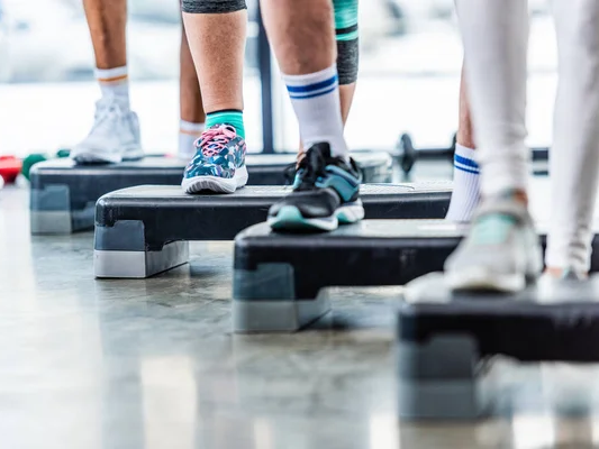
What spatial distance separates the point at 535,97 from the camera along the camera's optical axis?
951 centimetres

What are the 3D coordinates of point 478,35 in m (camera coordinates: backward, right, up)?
(-2.31, 0.24, 0.25)

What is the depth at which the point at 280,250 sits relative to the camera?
275 centimetres

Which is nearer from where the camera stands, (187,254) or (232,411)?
(232,411)

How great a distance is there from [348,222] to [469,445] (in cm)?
114

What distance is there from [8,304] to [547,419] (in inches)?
62.9

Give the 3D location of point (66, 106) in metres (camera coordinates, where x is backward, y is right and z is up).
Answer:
(-9.91, -1.33, 0.68)

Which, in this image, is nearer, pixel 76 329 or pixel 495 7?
pixel 495 7

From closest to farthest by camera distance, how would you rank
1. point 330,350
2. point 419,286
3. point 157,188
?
point 419,286
point 330,350
point 157,188

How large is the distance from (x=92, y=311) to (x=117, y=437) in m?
1.22

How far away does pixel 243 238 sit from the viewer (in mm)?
2789

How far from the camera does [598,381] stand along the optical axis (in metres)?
2.29

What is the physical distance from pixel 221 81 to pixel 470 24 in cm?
154

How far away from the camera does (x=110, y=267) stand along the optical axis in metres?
3.75

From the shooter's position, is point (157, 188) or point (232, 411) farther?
point (157, 188)

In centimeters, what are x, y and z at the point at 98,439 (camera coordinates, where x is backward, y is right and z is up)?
(-199, -23, -25)

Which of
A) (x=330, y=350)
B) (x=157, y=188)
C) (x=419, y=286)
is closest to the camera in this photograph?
(x=419, y=286)

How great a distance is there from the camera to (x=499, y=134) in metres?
2.28

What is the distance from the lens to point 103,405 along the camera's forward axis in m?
2.22

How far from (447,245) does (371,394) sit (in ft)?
1.62

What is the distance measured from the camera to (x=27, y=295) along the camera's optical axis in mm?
3497

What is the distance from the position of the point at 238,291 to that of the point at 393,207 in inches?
35.3

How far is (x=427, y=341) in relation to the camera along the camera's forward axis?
6.57 feet
